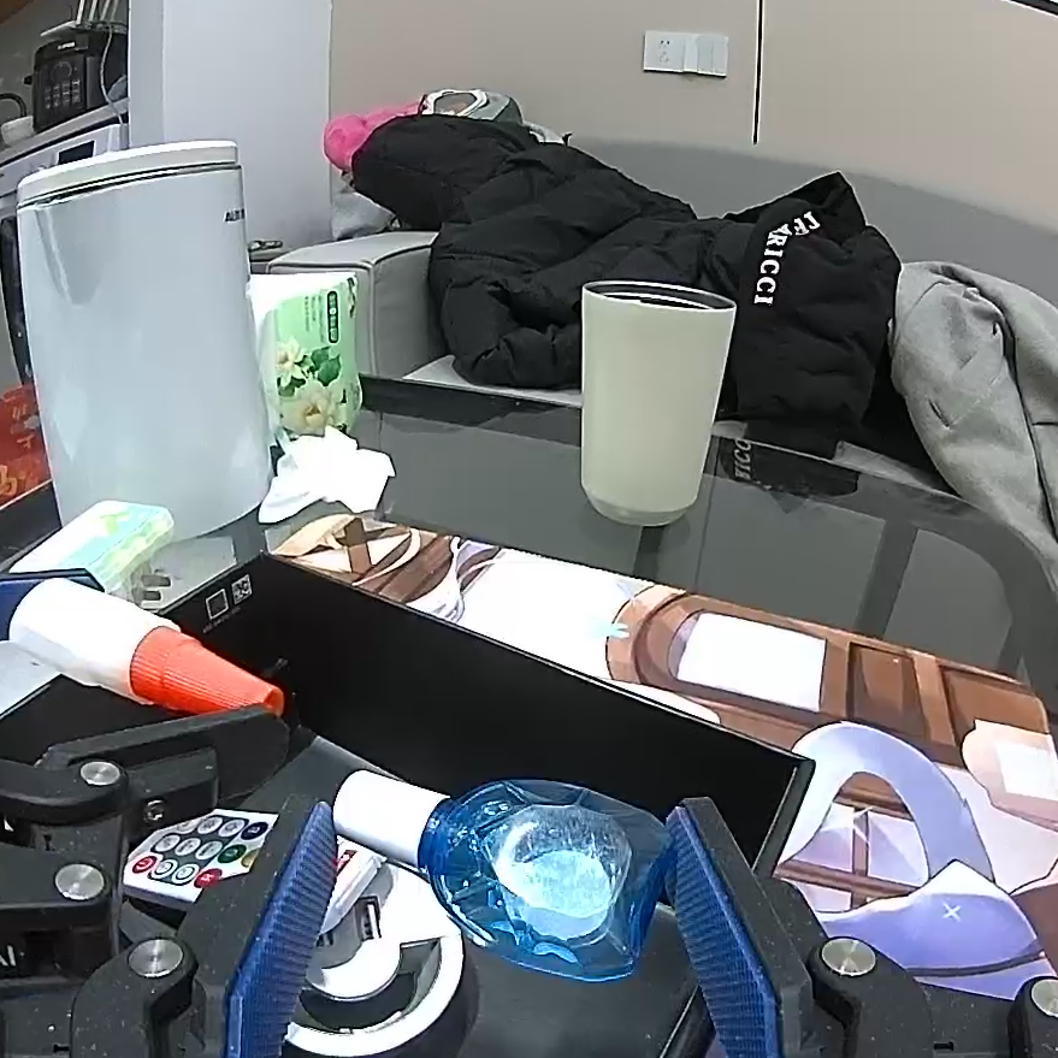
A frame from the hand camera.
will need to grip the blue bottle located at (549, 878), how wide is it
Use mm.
26 millimetres
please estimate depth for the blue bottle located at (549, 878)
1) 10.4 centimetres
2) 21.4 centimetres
1) 10.4 centimetres
